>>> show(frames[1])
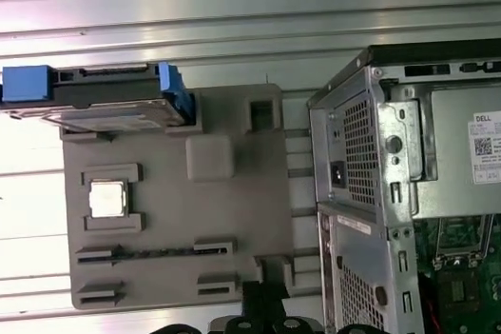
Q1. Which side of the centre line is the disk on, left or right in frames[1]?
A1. left

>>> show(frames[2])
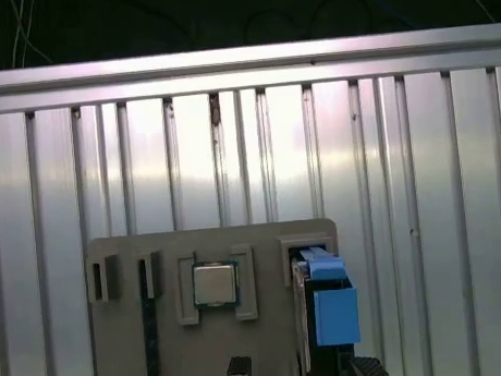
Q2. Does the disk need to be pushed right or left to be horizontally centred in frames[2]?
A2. left

